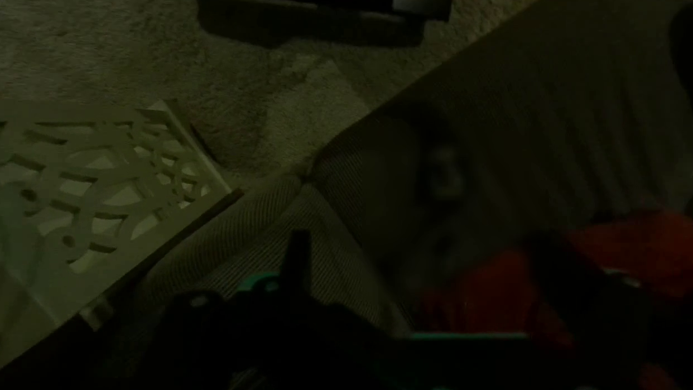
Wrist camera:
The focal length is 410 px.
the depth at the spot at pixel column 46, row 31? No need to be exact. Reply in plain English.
Measured from the camera, the spot at pixel column 46, row 31 is 1.01 m away.

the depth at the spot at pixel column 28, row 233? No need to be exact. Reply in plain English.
Measured from the camera, the spot at pixel column 28, row 233 is 0.36 m away.

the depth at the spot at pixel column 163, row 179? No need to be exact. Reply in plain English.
Measured from the camera, the spot at pixel column 163, row 179 is 0.72 m away.

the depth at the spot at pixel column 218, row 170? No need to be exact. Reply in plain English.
Measured from the camera, the spot at pixel column 218, row 170 is 1.03 m away.

